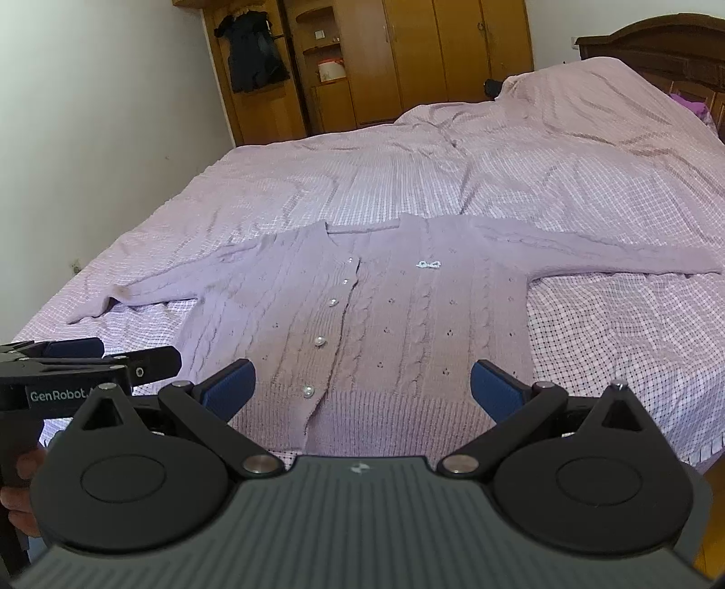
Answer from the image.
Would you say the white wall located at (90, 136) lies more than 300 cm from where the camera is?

No

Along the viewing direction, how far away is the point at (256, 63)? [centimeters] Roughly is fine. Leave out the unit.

258

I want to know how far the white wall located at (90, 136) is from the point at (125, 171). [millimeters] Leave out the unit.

405

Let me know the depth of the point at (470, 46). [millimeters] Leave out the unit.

2145

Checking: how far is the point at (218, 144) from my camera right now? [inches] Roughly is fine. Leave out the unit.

118

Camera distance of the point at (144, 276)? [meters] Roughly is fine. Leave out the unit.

0.62

